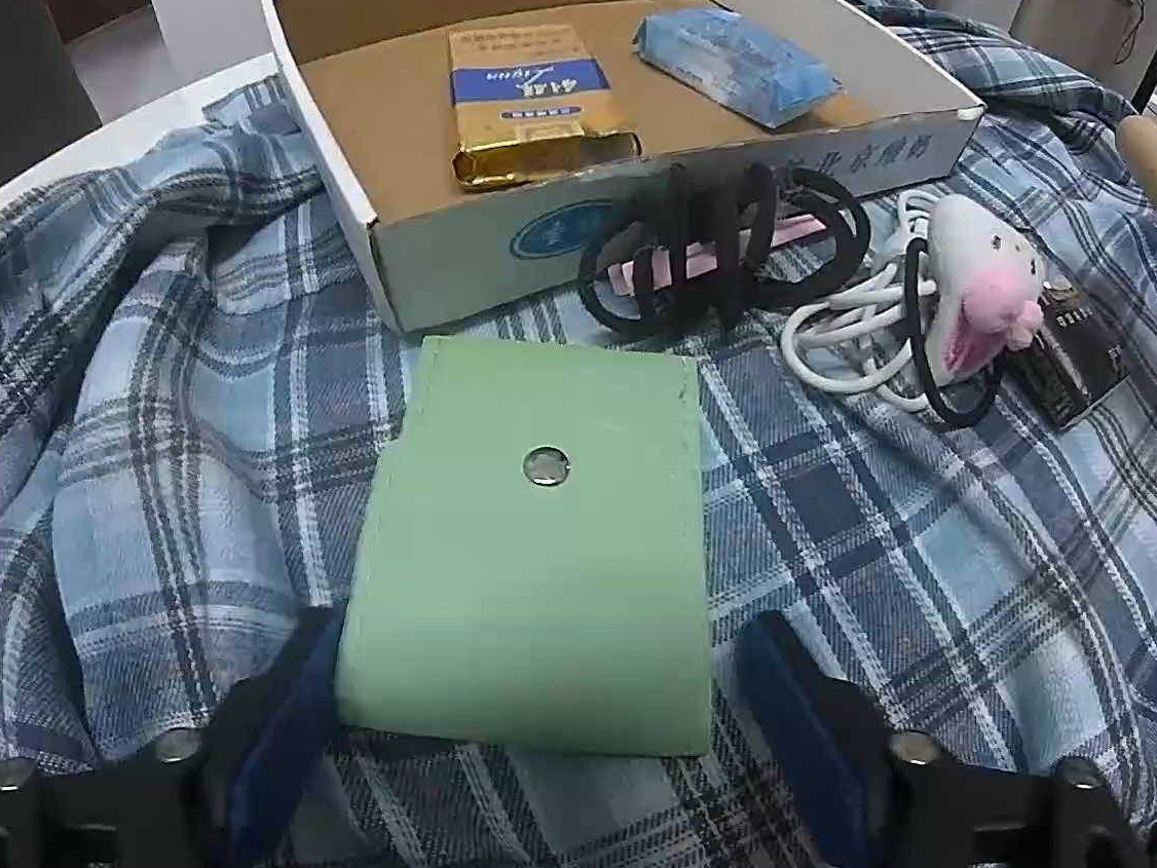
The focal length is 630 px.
(1) With y measured upward from the image's bottom edge, is the y of the gold-and-blue packet at 527,98 less than the y of the green flat pouch?
Solution: No.
(2) Is pulling the gold-and-blue packet at 527,98 to the left in the photo a way to move it away from the blue tissue pack?
Solution: Yes.
(3) If someone behind the camera can't find the green flat pouch, should I say check to the right or left of the blue tissue pack?
Solution: Left.
(4) If the camera's far clipping plane were pulled steadily inward, which of the gold-and-blue packet at 527,98 or the green flat pouch would get clipped first?
Solution: The gold-and-blue packet.
(5) Is the claim 'the green flat pouch is nearer the camera than the gold-and-blue packet at 527,98' true?
Solution: Yes.
